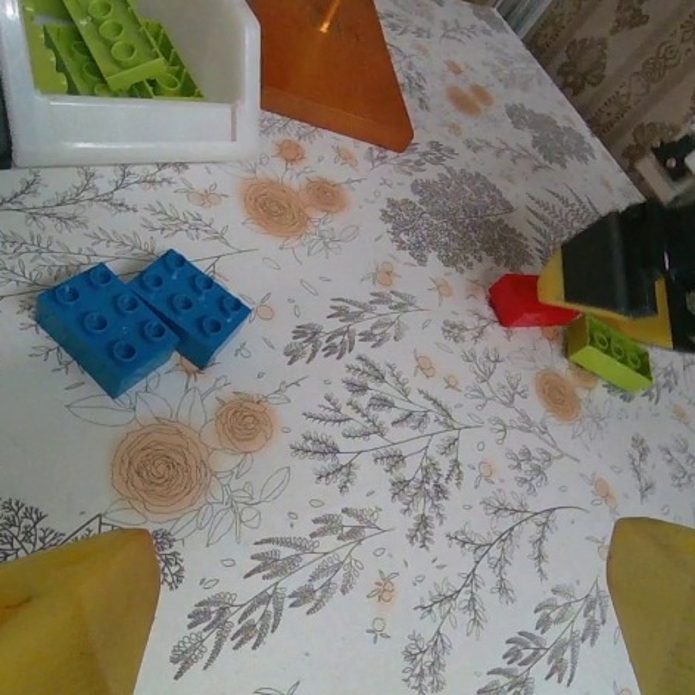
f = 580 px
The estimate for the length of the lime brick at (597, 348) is 7 centimetres.
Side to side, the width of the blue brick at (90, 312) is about 3 centimetres.
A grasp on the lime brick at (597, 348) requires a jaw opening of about 3 centimetres.
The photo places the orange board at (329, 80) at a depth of 41 centimetres.
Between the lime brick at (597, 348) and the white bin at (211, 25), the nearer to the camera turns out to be the white bin.
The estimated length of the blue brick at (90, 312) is 5 centimetres.
